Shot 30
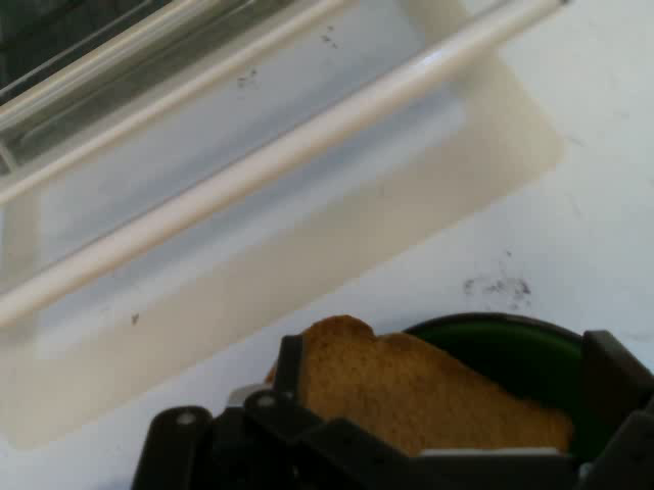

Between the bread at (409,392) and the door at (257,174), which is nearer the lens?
the bread
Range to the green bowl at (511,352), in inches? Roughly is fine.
10in
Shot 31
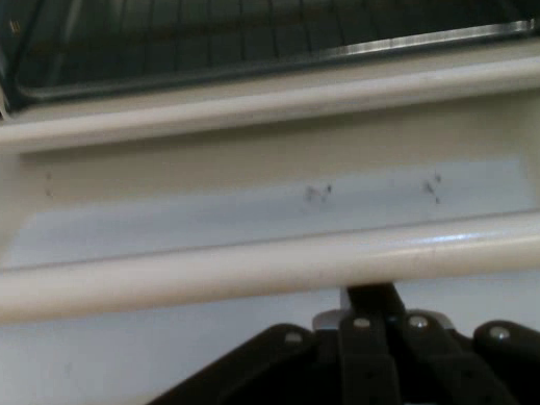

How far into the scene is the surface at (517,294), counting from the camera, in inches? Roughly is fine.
13in
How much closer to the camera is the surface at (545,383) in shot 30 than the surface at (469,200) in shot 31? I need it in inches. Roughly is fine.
5in
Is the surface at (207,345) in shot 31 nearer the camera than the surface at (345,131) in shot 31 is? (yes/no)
yes
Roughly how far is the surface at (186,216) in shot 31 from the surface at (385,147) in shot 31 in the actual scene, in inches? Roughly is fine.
6in
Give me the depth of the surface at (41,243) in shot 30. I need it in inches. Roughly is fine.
19in
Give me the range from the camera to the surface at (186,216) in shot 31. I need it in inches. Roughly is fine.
16in
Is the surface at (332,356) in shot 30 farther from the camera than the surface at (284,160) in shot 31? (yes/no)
no
